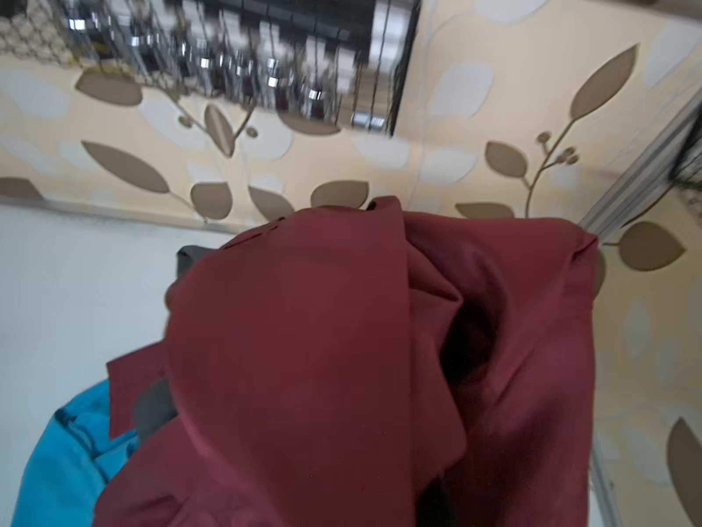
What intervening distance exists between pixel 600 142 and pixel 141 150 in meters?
0.66

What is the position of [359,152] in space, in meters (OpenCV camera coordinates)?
(0.016, -0.152, 0.428)

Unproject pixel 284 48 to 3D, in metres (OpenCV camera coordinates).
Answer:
(-0.040, -0.127, 0.190)

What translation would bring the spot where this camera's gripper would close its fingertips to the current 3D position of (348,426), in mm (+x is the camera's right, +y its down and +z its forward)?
(-11, -10, -20)

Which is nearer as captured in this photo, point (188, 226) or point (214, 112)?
point (214, 112)

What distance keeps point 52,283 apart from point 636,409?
862 millimetres

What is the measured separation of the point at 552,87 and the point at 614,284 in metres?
0.30

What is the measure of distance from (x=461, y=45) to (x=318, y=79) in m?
0.20

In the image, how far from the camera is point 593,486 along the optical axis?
0.41 metres

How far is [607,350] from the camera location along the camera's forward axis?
1.389ft

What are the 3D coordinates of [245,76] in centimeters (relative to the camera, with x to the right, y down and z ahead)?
(-7.0, -12.0, 21.0)

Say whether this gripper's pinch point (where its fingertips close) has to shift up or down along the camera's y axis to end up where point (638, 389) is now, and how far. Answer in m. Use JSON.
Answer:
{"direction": "down", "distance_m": 0.118}

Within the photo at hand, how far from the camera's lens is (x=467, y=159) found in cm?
40.5

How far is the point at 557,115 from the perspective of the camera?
1.107 feet

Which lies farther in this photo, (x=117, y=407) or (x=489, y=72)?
(x=117, y=407)

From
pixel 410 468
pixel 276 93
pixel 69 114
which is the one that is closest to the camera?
pixel 410 468

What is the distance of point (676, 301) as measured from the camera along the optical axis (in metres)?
0.33

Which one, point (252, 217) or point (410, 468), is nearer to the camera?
point (410, 468)

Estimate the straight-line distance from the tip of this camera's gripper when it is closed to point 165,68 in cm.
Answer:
25.8

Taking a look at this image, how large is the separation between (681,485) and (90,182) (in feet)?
3.10

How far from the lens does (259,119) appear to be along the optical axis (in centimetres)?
41.6

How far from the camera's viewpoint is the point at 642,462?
14.07 inches

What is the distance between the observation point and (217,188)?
0.53m

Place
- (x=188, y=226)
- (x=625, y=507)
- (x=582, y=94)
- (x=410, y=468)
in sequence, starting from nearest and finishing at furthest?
1. (x=410, y=468)
2. (x=582, y=94)
3. (x=625, y=507)
4. (x=188, y=226)

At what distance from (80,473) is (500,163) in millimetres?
623

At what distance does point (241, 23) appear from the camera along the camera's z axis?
0.18 meters

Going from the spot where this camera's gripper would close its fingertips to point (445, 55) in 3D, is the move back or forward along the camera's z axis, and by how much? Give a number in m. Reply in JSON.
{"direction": "forward", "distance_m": 0.218}
